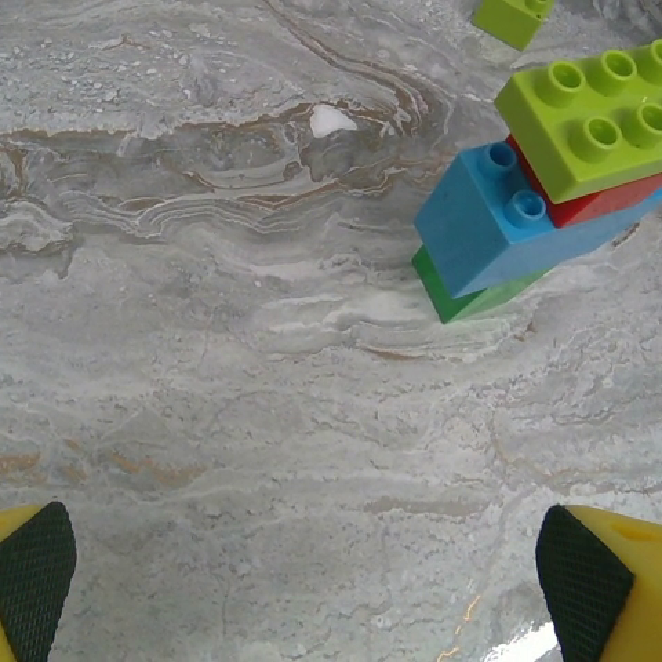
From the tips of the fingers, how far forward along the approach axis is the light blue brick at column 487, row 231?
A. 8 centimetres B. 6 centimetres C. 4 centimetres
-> A. 8 centimetres
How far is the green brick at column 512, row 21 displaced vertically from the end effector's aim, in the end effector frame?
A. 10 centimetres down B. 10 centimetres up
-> B. 10 centimetres up
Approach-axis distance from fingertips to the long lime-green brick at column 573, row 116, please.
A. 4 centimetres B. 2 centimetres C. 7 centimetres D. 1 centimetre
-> C. 7 centimetres
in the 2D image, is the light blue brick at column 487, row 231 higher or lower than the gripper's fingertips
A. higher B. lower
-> A. higher
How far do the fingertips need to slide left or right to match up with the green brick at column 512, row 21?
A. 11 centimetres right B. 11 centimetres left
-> A. 11 centimetres right
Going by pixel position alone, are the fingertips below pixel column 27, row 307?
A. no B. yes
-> B. yes
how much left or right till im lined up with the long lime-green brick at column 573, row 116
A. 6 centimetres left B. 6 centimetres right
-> B. 6 centimetres right
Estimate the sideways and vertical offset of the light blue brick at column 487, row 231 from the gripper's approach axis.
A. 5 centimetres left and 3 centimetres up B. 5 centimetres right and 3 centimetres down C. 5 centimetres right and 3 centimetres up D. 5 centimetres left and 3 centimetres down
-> C. 5 centimetres right and 3 centimetres up
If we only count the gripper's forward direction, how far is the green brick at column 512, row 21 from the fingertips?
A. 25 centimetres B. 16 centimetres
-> A. 25 centimetres
